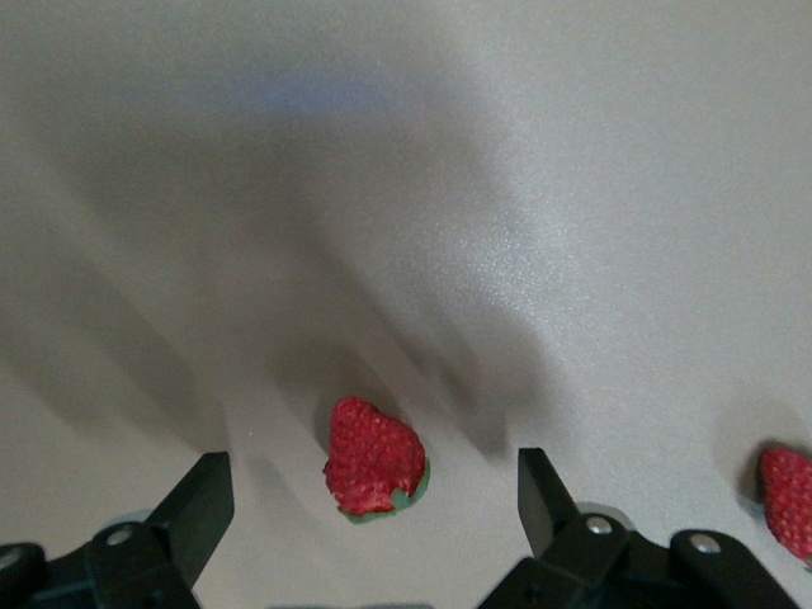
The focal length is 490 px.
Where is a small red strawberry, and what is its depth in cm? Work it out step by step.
Pixel: (784, 468)
Endpoints: (785, 448), (785, 547)
Apparent size = 547 - 448 = 99 px
True size: about 3.0 cm
Distance from the camera = focal length * true size / apparent size = 490 * 3.0 / 99 = 14.8 cm
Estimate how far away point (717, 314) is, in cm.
15.1
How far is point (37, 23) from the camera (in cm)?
12.9
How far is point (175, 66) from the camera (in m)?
0.132
